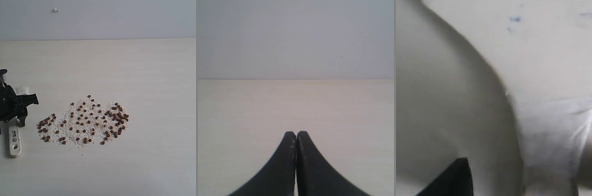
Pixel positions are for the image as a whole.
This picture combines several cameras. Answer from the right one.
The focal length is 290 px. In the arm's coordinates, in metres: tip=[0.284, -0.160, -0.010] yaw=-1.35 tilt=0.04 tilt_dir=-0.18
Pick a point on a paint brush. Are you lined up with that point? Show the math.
Paint brush: pixel (549, 54)
Going straight down, the gripper lands at: (535, 177)
Gap right in the picture ≈ 0.004 m
Gap up in the picture ≈ 0.051 m
Picture right, in the arm's axes = (cos(yaw), sin(yaw)) = (cos(-1.35), sin(-1.35)) = (0.219, -0.976)
Picture up, in the arm's axes = (-sin(yaw), cos(yaw)) = (0.976, 0.219)
Move = gap right × picture right + gap up × picture up = 0.004 × (0.219, -0.976) + 0.051 × (0.976, 0.219) = (0.051, 0.007) m
Target = tip + move = (0.284, -0.160) + (0.051, 0.007) = (0.335, -0.153) m
Distance to move = √(0.051² + 0.007²) = 0.051 m
Lined up (within 0.02 m)? 0.051 ≥ 0.02, so no
